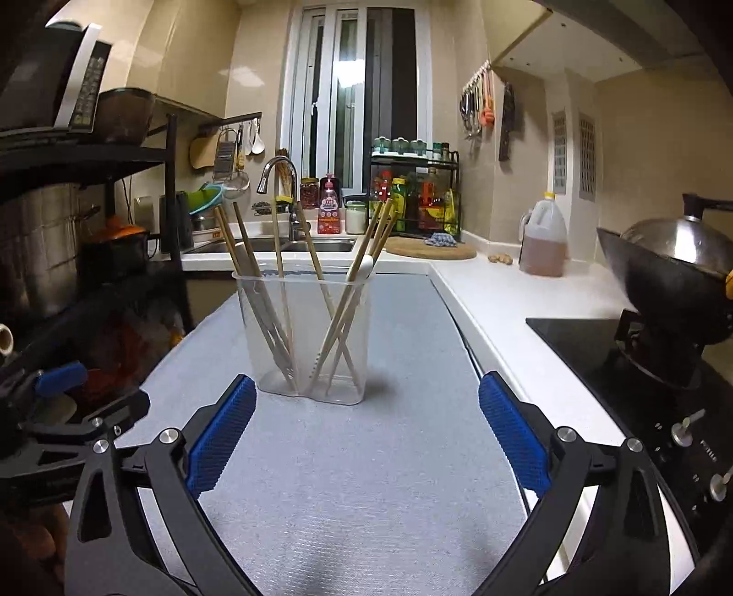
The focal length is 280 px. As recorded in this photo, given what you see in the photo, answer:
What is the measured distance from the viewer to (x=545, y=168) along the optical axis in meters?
0.741

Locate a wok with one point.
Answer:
(674, 271)

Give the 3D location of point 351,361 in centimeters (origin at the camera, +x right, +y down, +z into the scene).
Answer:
(-1.6, 6.8, 30.6)

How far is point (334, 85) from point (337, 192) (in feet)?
2.082

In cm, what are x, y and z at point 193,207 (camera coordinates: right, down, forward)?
(-76.7, -41.1, 102.8)

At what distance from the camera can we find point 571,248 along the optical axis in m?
0.706

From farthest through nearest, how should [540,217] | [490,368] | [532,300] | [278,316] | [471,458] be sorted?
1. [540,217]
2. [532,300]
3. [490,368]
4. [278,316]
5. [471,458]

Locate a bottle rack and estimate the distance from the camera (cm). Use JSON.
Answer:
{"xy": [415, 202], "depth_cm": 118.8}

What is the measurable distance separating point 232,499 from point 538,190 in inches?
42.17

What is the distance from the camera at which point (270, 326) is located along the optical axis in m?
0.300

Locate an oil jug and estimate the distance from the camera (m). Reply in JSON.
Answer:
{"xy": [543, 243], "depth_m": 0.670}

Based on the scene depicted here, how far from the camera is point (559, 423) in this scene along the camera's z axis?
0.653ft

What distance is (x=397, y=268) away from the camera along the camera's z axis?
790mm

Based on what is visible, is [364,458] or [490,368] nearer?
[364,458]

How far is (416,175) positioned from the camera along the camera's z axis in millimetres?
1170

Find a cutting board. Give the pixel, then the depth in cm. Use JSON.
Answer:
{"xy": [431, 250], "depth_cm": 85.9}

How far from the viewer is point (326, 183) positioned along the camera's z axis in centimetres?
120.4

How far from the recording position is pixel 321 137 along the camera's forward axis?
127.1cm

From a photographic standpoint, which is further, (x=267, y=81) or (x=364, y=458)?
(x=267, y=81)

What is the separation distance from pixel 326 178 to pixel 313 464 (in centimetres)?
126.2

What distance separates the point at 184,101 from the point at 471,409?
1401mm
